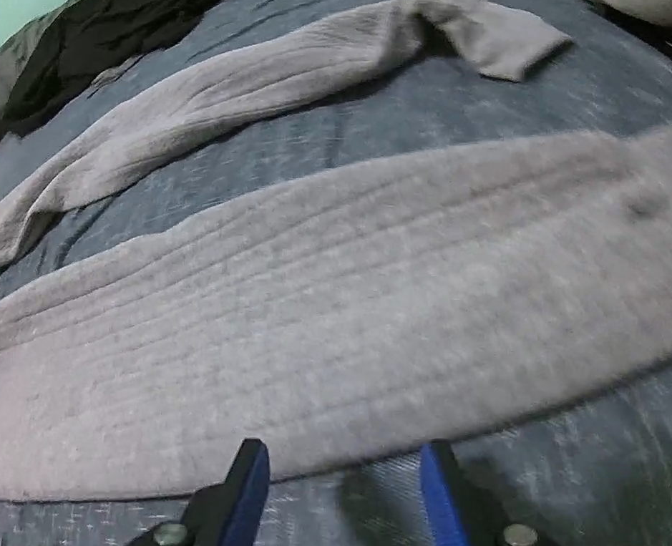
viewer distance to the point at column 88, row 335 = 27 centimeters
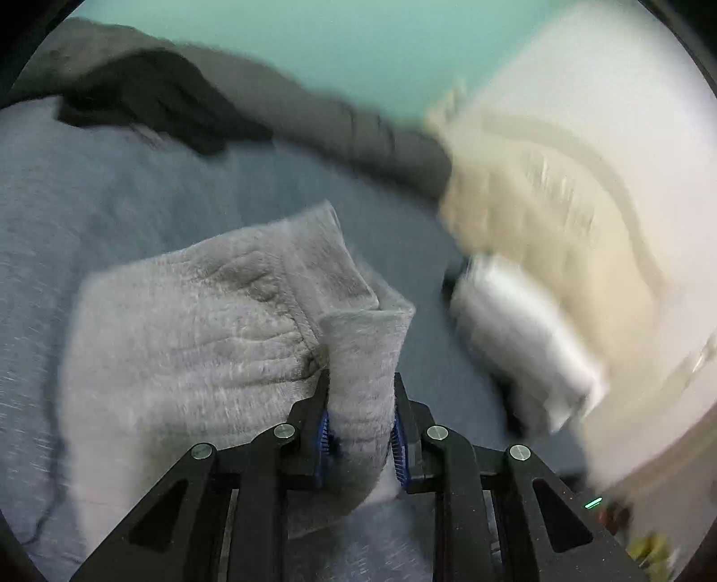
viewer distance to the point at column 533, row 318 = 40 centimeters
